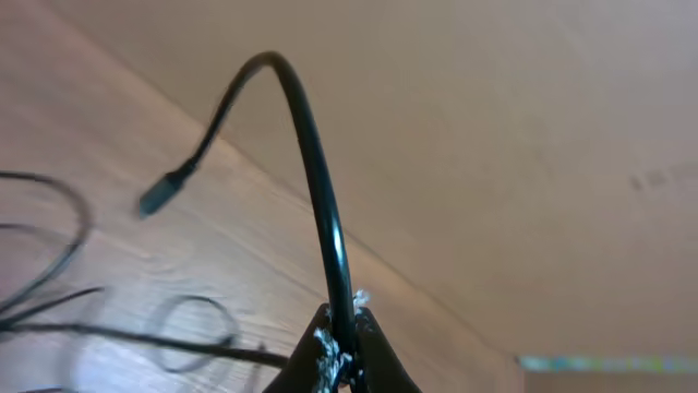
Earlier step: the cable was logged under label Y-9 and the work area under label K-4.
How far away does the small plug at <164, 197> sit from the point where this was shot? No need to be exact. 57 cm.
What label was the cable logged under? The cable was logged under label Y-9.
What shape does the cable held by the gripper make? An arch, like a hook
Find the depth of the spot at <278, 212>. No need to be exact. 71 cm.
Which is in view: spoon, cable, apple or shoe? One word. Cable
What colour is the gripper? Black
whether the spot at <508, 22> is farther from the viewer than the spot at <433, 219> Nope.
